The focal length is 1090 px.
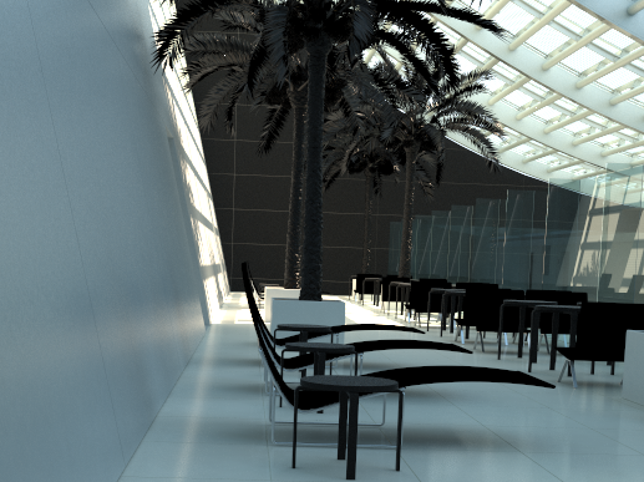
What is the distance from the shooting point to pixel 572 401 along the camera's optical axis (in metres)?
9.81

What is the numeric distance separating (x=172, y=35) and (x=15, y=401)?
11621 mm

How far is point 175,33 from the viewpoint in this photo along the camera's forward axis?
14.8 m

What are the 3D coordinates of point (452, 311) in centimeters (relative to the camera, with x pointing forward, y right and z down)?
(1946, 233, 128)

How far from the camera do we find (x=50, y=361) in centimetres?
445

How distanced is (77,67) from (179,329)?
15.9 feet

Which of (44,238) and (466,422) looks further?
(466,422)

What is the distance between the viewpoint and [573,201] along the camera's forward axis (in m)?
17.9

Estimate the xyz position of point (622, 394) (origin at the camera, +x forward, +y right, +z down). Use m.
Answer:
(10.25, 2.84, 1.45)

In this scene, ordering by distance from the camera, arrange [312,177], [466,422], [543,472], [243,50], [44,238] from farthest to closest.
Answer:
[243,50]
[312,177]
[466,422]
[543,472]
[44,238]

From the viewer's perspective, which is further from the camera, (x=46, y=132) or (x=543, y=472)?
(x=543, y=472)

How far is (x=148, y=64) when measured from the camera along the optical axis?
630 inches

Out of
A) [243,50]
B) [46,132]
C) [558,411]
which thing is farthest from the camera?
[243,50]

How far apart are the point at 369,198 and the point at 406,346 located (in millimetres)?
27585

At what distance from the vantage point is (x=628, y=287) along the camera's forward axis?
15053 mm

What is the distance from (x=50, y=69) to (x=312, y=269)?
9.29m

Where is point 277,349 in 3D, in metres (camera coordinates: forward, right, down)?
(14.45, -0.60, 1.45)

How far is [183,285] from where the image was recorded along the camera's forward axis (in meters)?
14.0

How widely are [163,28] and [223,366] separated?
522 cm

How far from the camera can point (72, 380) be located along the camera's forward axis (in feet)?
15.9

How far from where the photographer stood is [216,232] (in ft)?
117

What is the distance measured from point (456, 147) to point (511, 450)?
3400 centimetres

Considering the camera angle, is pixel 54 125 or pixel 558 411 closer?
pixel 54 125
